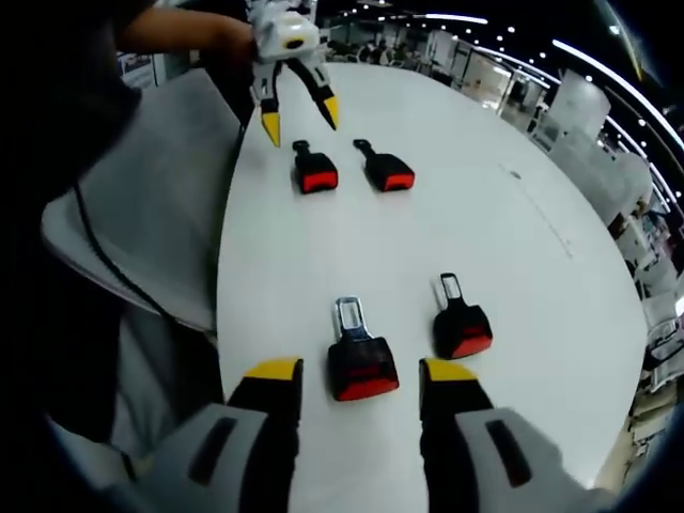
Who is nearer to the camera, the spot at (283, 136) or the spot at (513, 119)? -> Looks like the spot at (283, 136).
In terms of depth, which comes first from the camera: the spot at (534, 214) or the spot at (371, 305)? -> The nearer one is the spot at (371, 305).
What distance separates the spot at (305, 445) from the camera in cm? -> The camera is 13.3 cm from the spot at (305, 445).
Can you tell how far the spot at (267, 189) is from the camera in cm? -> 28.4 cm from the camera.
